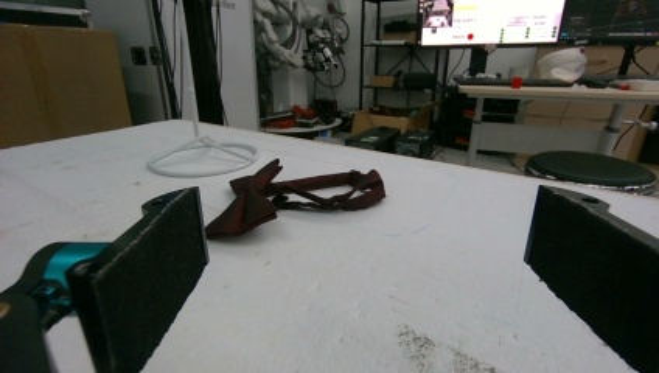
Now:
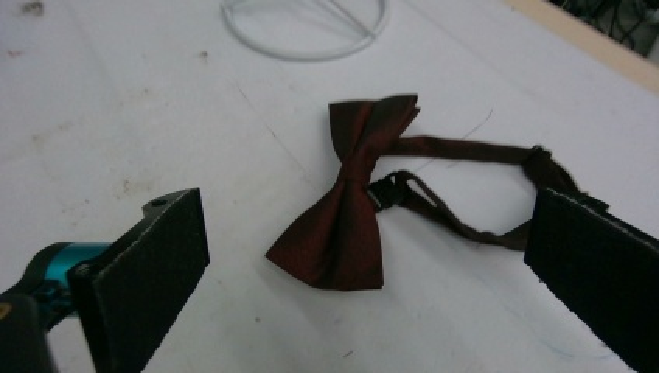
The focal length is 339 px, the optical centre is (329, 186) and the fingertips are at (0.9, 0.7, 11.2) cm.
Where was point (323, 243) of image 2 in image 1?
[239, 214]
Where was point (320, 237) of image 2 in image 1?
[238, 213]
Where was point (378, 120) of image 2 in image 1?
[259, 174]
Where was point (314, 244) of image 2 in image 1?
[235, 218]
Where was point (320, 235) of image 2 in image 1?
[237, 213]
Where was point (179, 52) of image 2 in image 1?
[118, 184]
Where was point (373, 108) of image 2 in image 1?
[256, 173]
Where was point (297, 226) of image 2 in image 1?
[223, 215]
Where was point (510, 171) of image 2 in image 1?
[344, 187]
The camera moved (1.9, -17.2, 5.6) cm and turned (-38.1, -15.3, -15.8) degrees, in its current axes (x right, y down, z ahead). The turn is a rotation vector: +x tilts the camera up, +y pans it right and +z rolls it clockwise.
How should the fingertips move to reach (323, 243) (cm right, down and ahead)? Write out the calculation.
Same point in image 1: (239, 214)
Lens distortion: small
Corrected for the turn = (239, 214) rotated by (38.1, 15.3, 15.8) degrees = (356, -51)
Shift in y = -51 − 243 = -294 px
Pixels from centre = -51 − 186 = -237 px
Depth = (focal length × move down − pixels from centre × move ahead) / shift = (339 × (-17.2) − (-237) × 5.6) / (-294) = (-5830.8 − (-1327.2)) / (-294) = -4503.6 / (-294) = 15.3 cm
Right of the camera = (x − centre x) × depth / focal length = (323 − 329) × 15.3 / 339 = -0.3 cm
Down from the camera = (y − centre y) × depth / focal length = (243 − 186) × 15.3 / 339 = 2.6 cm
Offset = (right, down, depth) − fingertips = (-0.3, 2.6, 15.3) − (0.9, 0.7, 11.2) = (-1.2, 1.9, 4.1) cm
Would closing now pinch that exact spot? no
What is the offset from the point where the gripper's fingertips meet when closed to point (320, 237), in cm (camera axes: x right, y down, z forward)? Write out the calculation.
Same point in image 1: (238, 213)
Lens distortion: small
Corrected for the turn = (238, 213) rotated by (38.1, 15.3, 15.8) degrees = (355, -52)
Shift in y = -52 − 237 = -289 px
Pixels from centre = -52 − 186 = -238 px
Depth = (focal length × move down − pixels from centre × move ahead) / shift = (339 × (-17.2) − (-238) × 5.6) / (-289) = (-5830.8 − (-1332.8)) / (-289) = -4498 / (-289) = 15.6 cm
Right of the camera = (x − centre x) × depth / focal length = (320 − 329) × 15.6 / 339 = -0.4 cm
Down from the camera = (y − centre y) × depth / focal length = (237 − 186) × 15.6 / 339 = 2.3 cm
Offset = (right, down, depth) − fingertips = (-0.4, 2.3, 15.6) − (0.9, 0.7, 11.2) = (-1.3, 1.6, 4.4) cm
Would closing now pinch that exact spot? no
